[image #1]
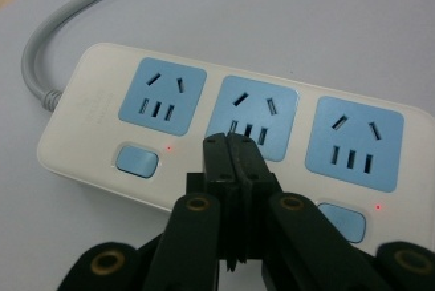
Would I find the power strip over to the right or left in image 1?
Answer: right
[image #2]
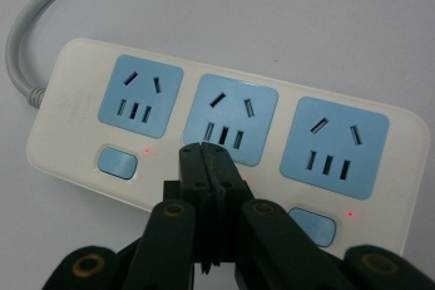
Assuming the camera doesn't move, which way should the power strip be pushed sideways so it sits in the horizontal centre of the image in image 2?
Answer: left
